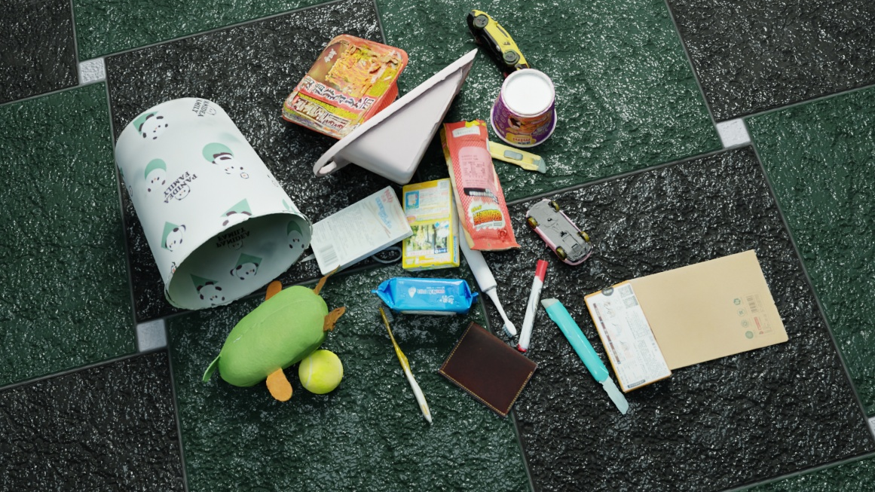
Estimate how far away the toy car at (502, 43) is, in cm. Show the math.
Opposite edges: (472, 10), (520, 69)
Real size ≈ 13.0 cm
Apparent size = √((520 − 472)² + (69 − 10)²) = 76 px
Focal length ≈ 690 px
Depth = focal length × real size / apparent size = 690 × 13.0 / 76 = 118.0 cm
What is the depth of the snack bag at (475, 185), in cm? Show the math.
Opposite edges: (460, 121), (495, 250)
Real size ≈ 21.0 cm
Apparent size = √((495 − 460)² + (250 − 121)²) = 134 px
Depth = focal length × real size / apparent size = 690 × 21.0 / 134 = 108.1 cm
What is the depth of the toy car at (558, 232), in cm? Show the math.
Opposite edges: (534, 203), (585, 260)
Real size ≈ 12.0 cm
Apparent size = √((585 − 534)² + (260 − 203)²) = 76 px
Depth = focal length × real size / apparent size = 690 × 12.0 / 76 = 108.9 cm
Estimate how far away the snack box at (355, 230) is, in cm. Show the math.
Opposite edges: (313, 254), (403, 210)
Real size ≈ 15.7 cm
Apparent size = √((403 − 313)² + (254 − 210)²) = 100 px
Depth = focal length × real size / apparent size = 690 × 15.7 / 100 = 108.3 cm
